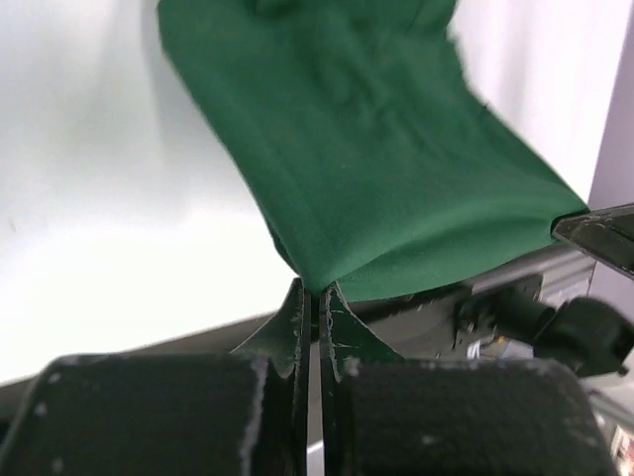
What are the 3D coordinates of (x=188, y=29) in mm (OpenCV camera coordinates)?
(-78, -126, 228)

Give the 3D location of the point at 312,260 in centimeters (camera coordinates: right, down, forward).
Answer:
(-0.3, 0.7, 14.6)

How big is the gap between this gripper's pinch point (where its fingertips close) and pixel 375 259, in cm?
3.9

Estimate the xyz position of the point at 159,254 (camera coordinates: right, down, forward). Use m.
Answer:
(-0.111, 0.009, 0.266)

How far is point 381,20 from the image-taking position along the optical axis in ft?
1.013

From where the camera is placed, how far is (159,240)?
0.264 m

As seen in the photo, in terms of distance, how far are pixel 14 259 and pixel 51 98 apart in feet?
0.307

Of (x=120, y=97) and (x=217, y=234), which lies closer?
(x=120, y=97)

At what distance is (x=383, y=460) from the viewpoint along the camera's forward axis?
0.097ft

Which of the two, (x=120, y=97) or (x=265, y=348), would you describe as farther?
(x=120, y=97)

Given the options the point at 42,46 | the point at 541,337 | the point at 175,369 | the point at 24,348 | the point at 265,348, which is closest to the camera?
the point at 175,369

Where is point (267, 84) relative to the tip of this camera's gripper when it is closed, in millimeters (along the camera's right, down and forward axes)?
(-31, -116, 92)

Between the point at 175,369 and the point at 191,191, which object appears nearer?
the point at 175,369

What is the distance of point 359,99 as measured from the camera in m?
0.276

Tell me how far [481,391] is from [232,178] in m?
0.267

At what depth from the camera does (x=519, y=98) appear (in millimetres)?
457

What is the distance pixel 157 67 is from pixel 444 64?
0.243 metres

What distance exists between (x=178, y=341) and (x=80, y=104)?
0.172 m

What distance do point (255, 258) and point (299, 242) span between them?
165mm

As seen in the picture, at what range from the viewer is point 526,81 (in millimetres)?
456

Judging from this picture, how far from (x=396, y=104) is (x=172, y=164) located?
0.167 meters

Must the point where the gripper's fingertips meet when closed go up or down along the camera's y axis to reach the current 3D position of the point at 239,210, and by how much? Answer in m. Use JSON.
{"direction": "up", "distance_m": 0.041}

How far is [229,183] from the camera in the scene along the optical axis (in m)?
0.282

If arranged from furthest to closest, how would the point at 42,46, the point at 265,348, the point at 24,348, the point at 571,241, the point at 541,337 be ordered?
the point at 541,337, the point at 571,241, the point at 24,348, the point at 42,46, the point at 265,348

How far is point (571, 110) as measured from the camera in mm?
532

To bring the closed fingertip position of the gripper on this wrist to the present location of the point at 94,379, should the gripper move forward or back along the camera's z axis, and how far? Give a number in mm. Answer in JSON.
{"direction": "back", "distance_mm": 116}

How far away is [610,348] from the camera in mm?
410
